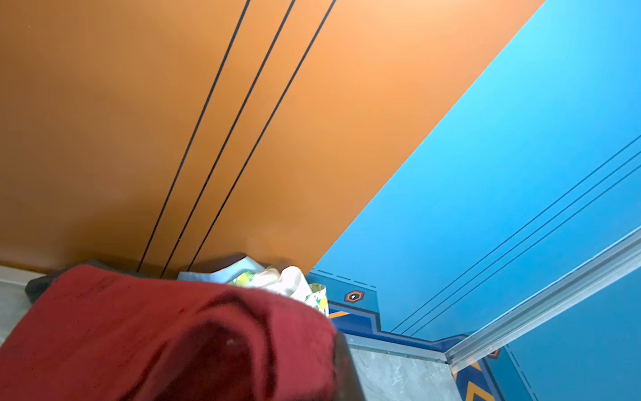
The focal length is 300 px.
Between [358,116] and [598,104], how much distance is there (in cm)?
36.3

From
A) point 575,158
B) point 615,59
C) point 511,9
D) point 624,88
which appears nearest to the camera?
point 511,9

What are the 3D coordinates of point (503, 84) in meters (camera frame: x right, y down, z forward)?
(0.245, -0.146, 0.387)

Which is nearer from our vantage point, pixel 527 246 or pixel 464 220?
pixel 464 220

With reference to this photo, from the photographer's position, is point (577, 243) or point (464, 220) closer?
point (464, 220)

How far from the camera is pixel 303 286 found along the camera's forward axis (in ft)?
1.70

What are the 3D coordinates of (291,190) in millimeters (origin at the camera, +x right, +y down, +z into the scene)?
(-44, -16, 458)

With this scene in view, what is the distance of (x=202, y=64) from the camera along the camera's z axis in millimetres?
326

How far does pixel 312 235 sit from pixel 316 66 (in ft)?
0.91

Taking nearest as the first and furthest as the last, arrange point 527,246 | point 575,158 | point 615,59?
point 615,59 < point 575,158 < point 527,246

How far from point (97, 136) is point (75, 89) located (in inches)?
2.21

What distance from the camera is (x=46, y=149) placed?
37.2 centimetres

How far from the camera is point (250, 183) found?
17.30 inches

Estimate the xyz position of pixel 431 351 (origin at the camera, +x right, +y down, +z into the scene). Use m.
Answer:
(0.315, 0.394, 0.868)

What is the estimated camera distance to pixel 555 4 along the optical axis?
33.1 cm

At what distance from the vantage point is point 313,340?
85 mm

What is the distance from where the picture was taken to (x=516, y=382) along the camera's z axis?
77.8cm

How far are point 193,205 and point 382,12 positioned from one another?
1.160ft

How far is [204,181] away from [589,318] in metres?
0.87

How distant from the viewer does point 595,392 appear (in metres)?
0.65

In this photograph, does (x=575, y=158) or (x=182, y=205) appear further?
(x=575, y=158)

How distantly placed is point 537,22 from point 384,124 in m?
0.21

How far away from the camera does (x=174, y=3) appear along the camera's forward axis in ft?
0.94
